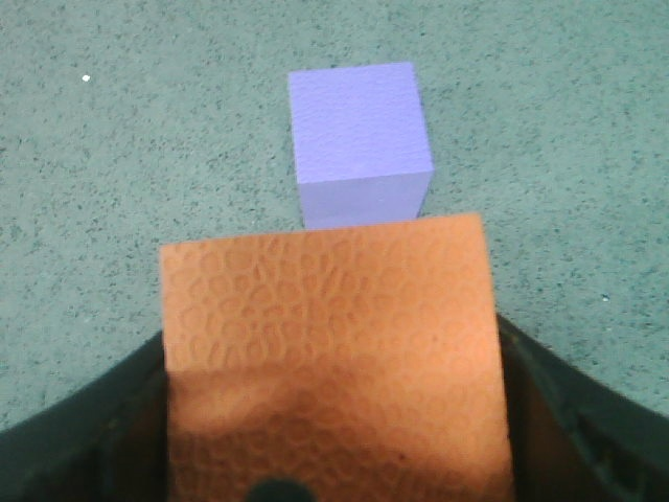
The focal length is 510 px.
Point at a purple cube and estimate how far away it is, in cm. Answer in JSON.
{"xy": [363, 159], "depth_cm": 22.6}
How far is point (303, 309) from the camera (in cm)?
9.2
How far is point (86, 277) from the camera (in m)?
0.271
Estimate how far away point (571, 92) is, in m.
0.311
